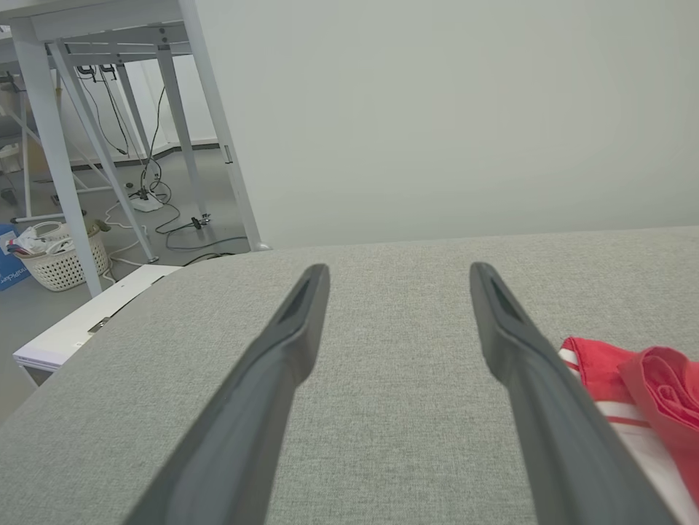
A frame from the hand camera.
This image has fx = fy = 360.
Q1. Could you estimate how far the point at x=121, y=273 is from the camera?
A1. approximately 1.354 m

Q2. How distant is the basket at pixel x=60, y=251 from the point at x=505, y=36?
A2. approximately 1.426 m

Q3. Please report the distance between the lens and the point at x=151, y=183.
A3. approximately 2.259 m

